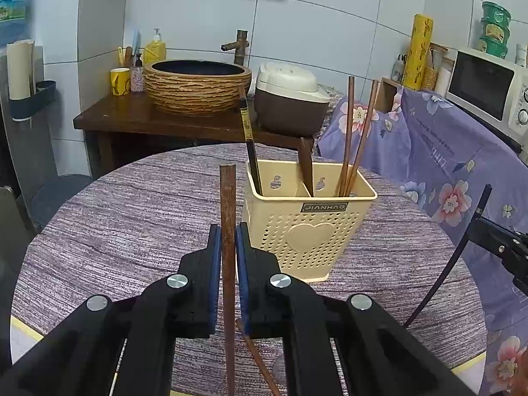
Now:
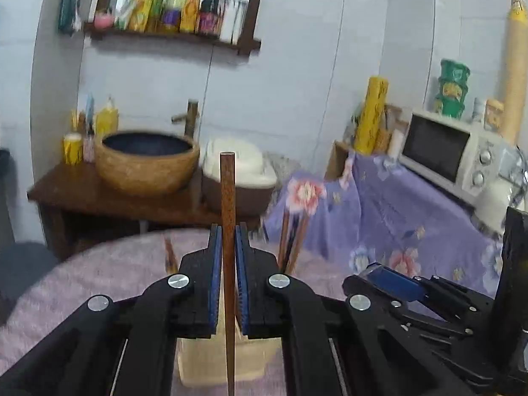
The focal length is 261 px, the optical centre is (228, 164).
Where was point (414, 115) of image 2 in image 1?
[459, 53]
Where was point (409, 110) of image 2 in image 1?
[454, 50]
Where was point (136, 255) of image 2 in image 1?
[189, 163]
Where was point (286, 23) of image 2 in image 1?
out of view
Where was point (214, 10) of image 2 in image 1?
out of view
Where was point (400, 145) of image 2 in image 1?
[447, 82]
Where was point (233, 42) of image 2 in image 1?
out of view
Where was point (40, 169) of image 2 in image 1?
[87, 100]
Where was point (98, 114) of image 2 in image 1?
[145, 47]
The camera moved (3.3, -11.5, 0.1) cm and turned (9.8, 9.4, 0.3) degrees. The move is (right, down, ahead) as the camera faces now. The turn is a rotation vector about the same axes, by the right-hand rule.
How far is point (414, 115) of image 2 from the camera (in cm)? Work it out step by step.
In image 1: (459, 53)
Lens distortion: too large to triangulate
Depth by eye ≈ 85.6 cm
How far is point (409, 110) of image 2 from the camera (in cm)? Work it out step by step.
In image 1: (454, 50)
Lens distortion: too large to triangulate
Depth by eye ≈ 94.9 cm
